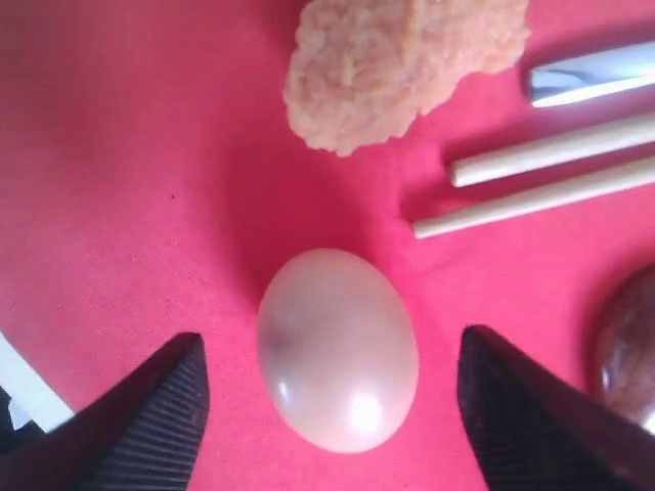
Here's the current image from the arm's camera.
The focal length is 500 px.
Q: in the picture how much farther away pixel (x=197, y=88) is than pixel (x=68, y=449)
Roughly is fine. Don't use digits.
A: six centimetres
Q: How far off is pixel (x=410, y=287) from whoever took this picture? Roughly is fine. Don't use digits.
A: fifteen centimetres
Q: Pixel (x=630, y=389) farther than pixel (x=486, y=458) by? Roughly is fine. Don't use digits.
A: seven centimetres
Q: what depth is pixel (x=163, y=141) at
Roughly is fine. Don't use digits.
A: thirteen centimetres
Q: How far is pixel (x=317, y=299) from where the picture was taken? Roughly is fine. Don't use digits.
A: twelve centimetres
